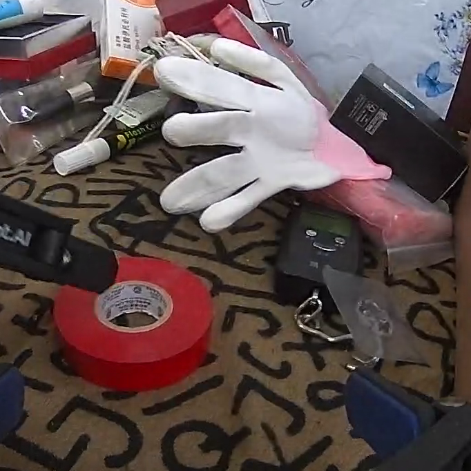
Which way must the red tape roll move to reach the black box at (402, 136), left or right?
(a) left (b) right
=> (b) right
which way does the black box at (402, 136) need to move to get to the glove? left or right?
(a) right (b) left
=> (b) left
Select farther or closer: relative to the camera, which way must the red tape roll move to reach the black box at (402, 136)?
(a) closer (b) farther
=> (b) farther
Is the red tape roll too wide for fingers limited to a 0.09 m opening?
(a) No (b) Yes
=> (a) No
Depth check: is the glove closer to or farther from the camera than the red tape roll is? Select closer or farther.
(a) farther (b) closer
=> (a) farther
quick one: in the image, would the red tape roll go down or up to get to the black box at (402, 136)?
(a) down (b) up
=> (b) up
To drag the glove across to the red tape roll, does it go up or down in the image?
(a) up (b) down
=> (b) down
